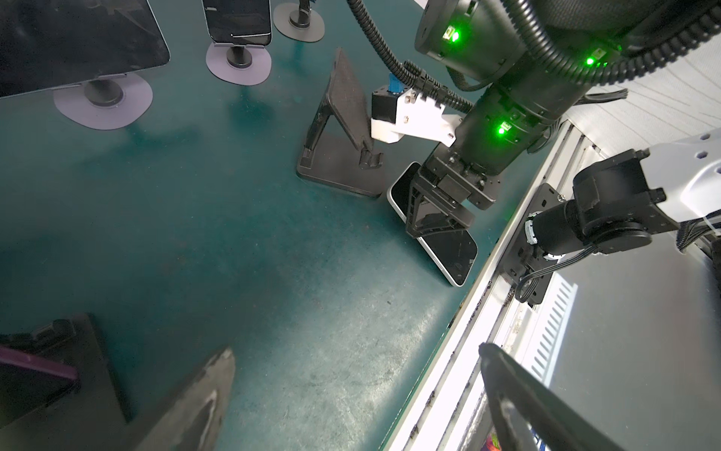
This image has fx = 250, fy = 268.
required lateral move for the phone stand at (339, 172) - left
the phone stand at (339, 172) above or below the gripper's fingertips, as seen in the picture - above
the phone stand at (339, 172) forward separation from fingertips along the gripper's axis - 10.2 inches
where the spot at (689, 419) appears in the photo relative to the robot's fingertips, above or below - below
